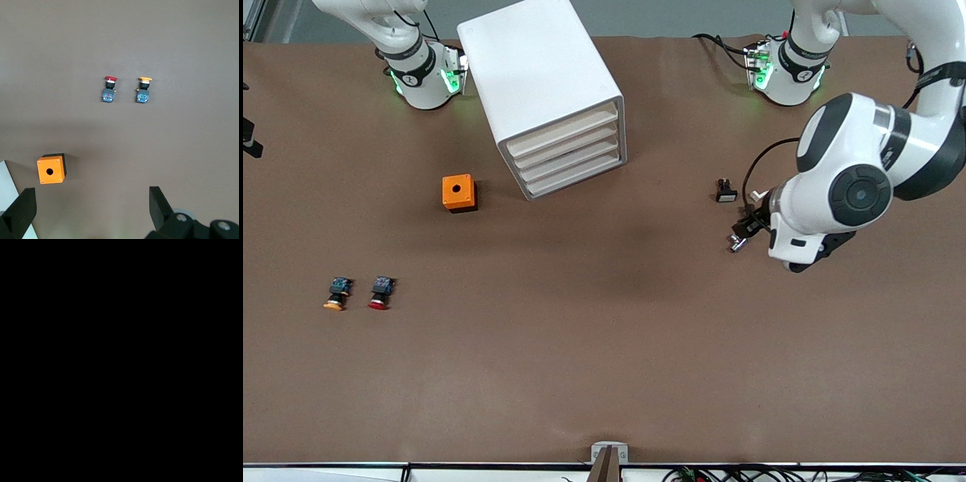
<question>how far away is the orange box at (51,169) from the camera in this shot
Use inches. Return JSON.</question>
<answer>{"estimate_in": 23}</answer>
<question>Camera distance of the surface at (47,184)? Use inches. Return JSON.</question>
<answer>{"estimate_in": 26}</answer>
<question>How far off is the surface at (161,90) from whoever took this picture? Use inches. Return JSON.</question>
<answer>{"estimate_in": 25}</answer>
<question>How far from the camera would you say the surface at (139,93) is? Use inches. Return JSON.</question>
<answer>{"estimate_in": 24}</answer>
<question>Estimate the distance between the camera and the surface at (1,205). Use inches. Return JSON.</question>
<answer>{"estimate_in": 21}</answer>
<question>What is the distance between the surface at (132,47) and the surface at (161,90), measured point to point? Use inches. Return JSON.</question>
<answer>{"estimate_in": 7}</answer>
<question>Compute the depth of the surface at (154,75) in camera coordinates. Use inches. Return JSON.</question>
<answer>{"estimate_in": 25}</answer>
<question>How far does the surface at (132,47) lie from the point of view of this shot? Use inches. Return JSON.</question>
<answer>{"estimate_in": 24}</answer>
